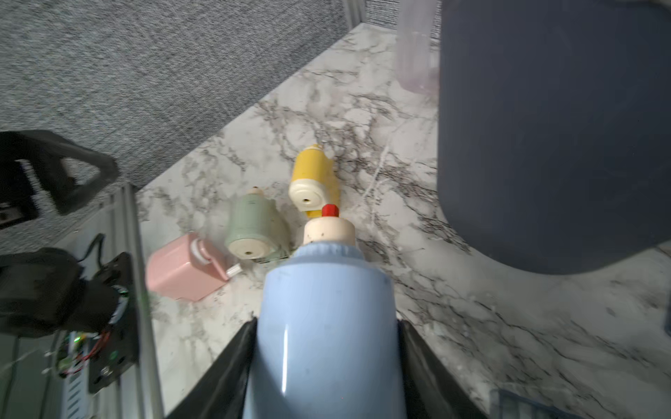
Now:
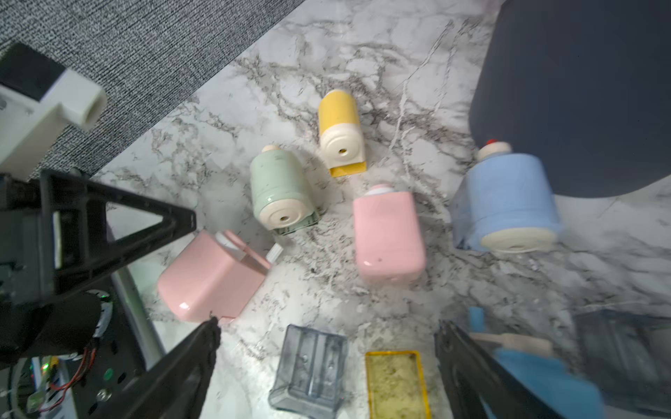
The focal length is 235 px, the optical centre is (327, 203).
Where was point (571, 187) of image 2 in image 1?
[513, 260]
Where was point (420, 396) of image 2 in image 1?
out of view
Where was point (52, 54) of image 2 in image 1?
[121, 100]
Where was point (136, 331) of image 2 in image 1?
[138, 325]
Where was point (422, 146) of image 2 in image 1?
[391, 198]
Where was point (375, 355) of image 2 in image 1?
hidden
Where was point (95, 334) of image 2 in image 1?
[111, 321]
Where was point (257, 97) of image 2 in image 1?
[267, 137]
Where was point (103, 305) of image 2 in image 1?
[121, 298]
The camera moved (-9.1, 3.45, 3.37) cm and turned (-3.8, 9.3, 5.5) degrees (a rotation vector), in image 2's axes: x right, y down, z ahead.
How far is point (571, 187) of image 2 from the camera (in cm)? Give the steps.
Same point in image 1: (513, 260)
Lens distortion: small
Without the rotation = (513, 260) rotated by (3.8, -9.3, -5.5) degrees = (459, 224)
Disparity in x = 459 - 571 = -112 px
Pixels from centre = 459 - 327 = 132 px
Depth = (focal length * move right - pixels from centre * move ahead) / disparity = (235 * (-9.1) - 132 * 3.37) / (-112) = (-2138.5 - 444.84) / (-112) = -2583.34 / (-112) = 23.1 cm
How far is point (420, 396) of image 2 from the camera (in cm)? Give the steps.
Same point in image 1: out of view, so can't triangulate
Depth by eye: about 20.0 cm
